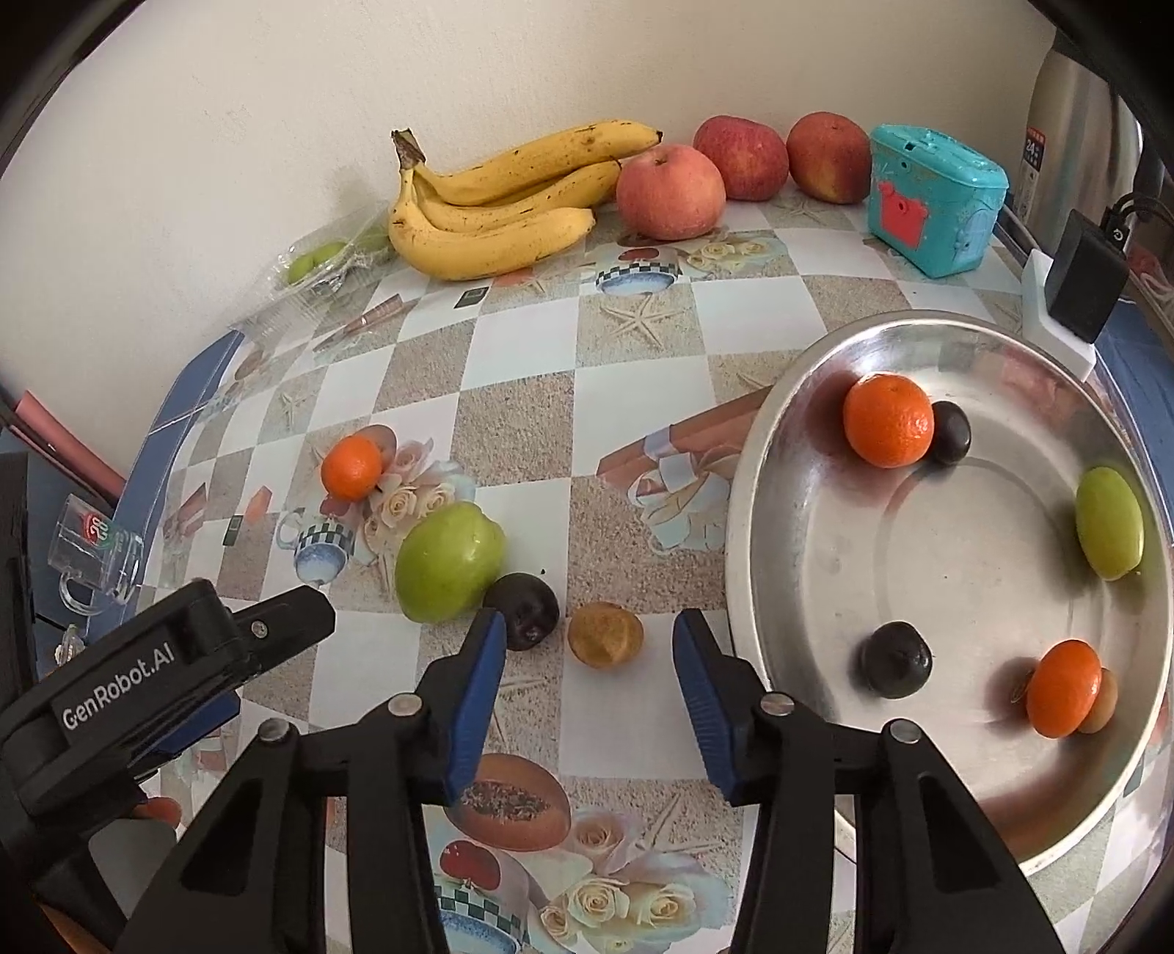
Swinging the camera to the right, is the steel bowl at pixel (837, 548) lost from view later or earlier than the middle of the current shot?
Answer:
Later.
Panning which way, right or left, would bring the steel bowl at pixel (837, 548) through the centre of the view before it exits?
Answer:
Right.
